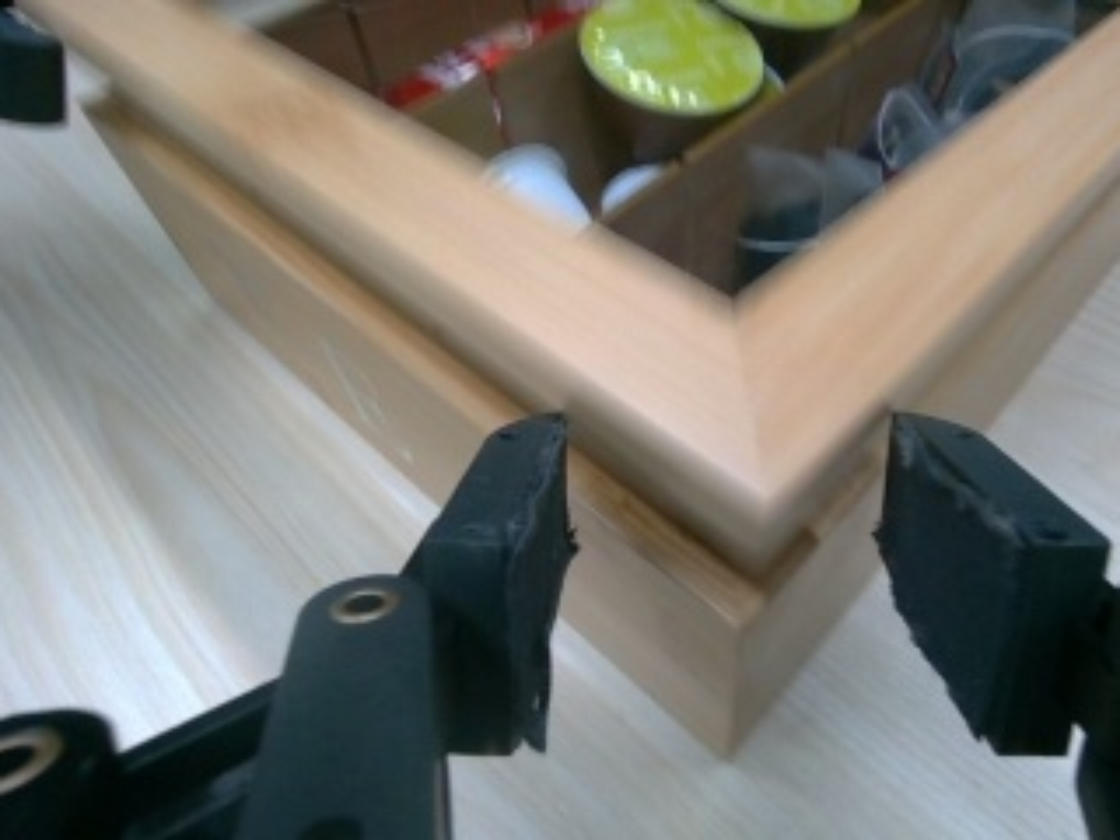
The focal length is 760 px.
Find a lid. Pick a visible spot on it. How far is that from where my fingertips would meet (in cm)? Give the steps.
Where the fingertips would meet: pixel (720, 463), depth ≈ 11.2 cm
Lid: pixel (673, 57), depth ≈ 21.3 cm
Forward = object depth − fingertip depth = 21.3 − 11.2 = 10.1 cm
Right of the fingertips ≈ -0.5 cm
Down from the fingertips ≈ -10.8 cm
Total distance = √(forward² + right² + down²) = √(10.1² + (-0.5)² + (-10.8)²) = 14.8 cm
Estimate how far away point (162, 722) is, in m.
0.174
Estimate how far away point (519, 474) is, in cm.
8.1
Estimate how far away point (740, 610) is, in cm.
9.8
